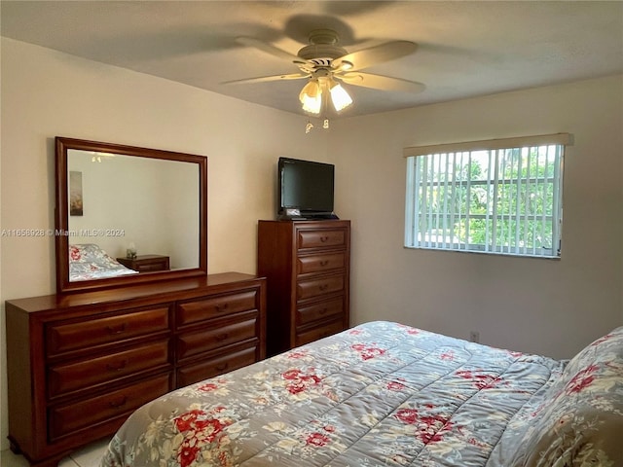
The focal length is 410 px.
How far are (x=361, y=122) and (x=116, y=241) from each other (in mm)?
2645

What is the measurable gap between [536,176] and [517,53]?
1136 millimetres

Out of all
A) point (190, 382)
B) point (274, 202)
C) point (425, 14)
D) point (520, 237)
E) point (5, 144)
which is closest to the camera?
point (425, 14)

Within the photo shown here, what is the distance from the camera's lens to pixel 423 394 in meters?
1.71

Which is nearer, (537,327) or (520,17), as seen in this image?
(520,17)

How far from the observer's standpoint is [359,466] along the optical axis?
1.23 meters

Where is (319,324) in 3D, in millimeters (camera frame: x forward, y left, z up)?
(3992, -81, -889)

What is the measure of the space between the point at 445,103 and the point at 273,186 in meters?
1.78

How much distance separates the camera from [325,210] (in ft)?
13.8

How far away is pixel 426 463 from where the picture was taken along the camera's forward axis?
1.24 metres

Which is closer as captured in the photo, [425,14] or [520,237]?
[425,14]

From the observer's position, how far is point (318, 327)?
398 cm

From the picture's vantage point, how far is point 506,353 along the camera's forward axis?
2.23m

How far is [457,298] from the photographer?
12.1 feet

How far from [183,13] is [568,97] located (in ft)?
9.17

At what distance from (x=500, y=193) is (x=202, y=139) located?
8.35ft

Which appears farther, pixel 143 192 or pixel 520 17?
pixel 143 192

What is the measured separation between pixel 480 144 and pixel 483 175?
268mm

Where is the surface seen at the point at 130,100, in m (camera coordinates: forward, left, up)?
(2.94, 1.30, 0.96)

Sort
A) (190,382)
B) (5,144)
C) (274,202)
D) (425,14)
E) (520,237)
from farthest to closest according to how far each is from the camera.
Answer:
(274,202)
(520,237)
(190,382)
(5,144)
(425,14)

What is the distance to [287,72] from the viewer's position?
9.55ft

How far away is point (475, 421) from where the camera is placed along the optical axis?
148 centimetres

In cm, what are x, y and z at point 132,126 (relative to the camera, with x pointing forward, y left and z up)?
(296, 130, 77)
